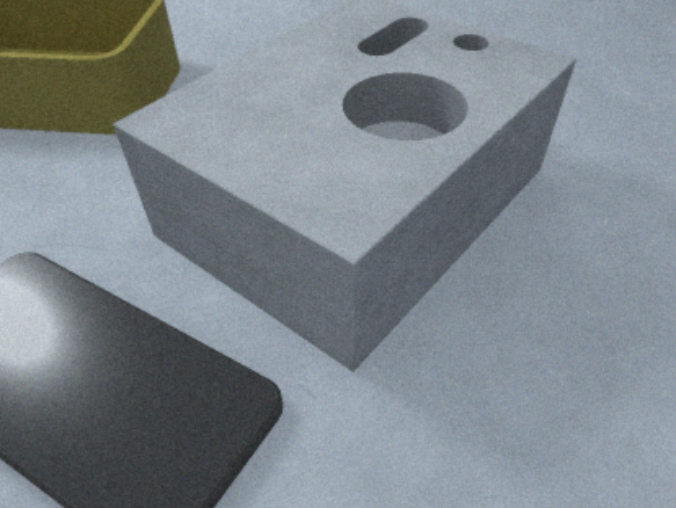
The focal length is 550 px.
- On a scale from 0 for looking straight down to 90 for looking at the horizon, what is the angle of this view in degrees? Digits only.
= 44
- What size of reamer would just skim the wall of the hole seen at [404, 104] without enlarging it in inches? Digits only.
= 2
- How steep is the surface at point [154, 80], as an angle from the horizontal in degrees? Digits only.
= 90
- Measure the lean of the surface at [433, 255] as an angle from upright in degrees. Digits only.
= 0
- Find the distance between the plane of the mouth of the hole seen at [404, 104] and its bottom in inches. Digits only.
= 1
